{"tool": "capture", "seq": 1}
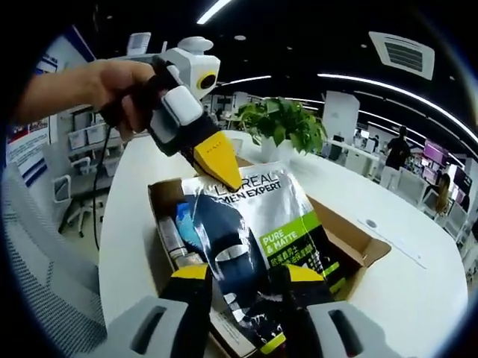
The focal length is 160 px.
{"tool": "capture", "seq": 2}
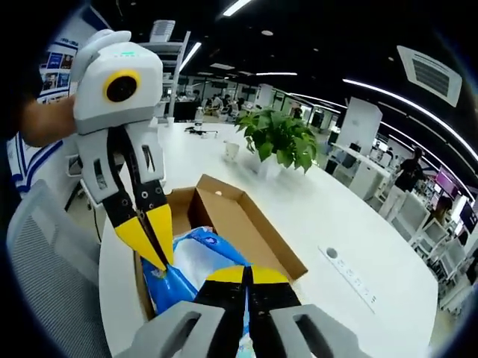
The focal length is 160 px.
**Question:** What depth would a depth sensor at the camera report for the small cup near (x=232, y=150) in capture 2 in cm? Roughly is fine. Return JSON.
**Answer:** {"estimate_cm": 75}

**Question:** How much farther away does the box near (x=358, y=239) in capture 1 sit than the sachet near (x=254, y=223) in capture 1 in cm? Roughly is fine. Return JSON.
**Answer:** {"estimate_cm": 12}

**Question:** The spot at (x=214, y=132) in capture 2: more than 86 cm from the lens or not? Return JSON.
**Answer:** {"estimate": true}

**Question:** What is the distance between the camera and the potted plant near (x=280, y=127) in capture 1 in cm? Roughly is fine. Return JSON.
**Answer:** {"estimate_cm": 50}

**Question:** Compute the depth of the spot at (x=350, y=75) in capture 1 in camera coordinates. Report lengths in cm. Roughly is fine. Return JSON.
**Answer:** {"estimate_cm": 241}

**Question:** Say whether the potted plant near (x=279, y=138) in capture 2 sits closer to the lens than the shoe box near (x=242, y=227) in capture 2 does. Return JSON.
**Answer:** {"estimate": false}

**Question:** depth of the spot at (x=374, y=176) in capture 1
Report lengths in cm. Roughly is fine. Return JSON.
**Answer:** {"estimate_cm": 223}

